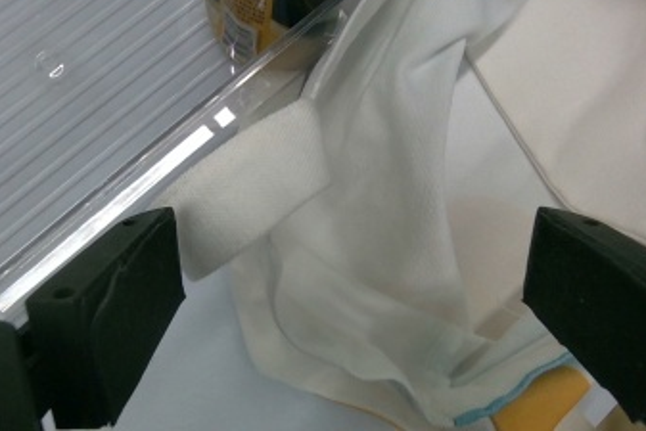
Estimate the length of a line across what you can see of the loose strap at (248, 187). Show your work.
Real size ≈ 2.3 cm
Endpoints: (219, 148), (275, 224)
Apparent size = √((275 − 219)² + (224 − 148)²) = 94 px
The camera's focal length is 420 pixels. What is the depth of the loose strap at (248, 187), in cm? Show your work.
Distance from the camera = focal length × real size ÷ apparent size = 420 × 2.3 ÷ 94 = 10.3 cm
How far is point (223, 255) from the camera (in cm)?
10.5
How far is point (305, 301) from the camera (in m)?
0.15
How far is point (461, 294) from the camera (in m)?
0.17
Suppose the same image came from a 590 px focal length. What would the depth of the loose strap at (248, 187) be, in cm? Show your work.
Distance from the camera = focal length × real size ÷ apparent size = 590 × 2.3 ÷ 94 = 14.4 cm
